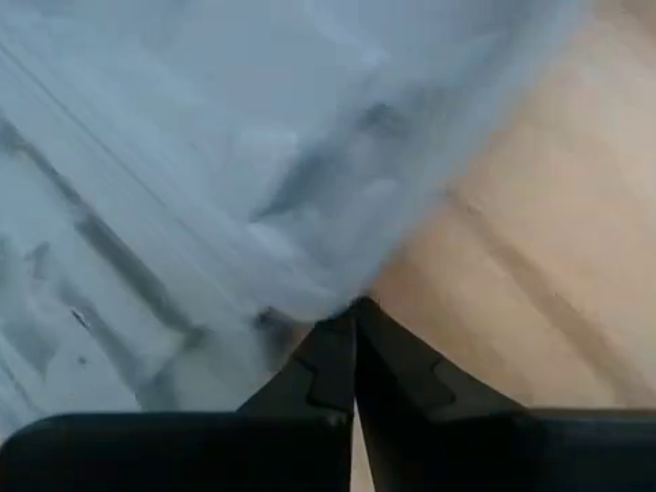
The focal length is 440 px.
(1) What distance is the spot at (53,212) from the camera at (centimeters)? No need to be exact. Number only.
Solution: 14
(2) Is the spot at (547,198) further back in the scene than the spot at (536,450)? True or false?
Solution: True.
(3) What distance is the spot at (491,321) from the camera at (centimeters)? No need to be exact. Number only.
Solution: 10
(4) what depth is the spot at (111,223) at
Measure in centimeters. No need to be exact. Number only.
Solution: 13
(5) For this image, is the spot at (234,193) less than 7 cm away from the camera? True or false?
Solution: False.
